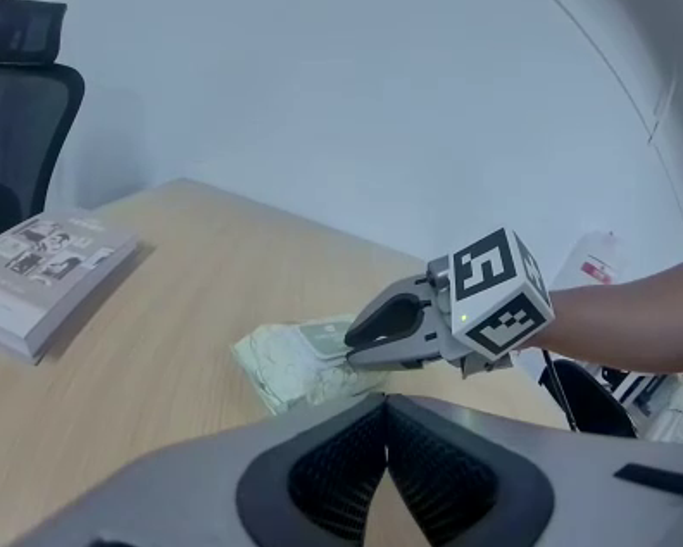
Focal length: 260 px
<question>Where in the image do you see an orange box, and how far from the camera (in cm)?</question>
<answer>not visible</answer>
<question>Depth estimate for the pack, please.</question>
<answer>25.9 cm</answer>
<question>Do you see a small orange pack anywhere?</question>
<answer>nope</answer>
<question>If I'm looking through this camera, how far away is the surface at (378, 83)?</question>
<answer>76.5 cm</answer>
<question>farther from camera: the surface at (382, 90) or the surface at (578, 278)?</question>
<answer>the surface at (578, 278)</answer>
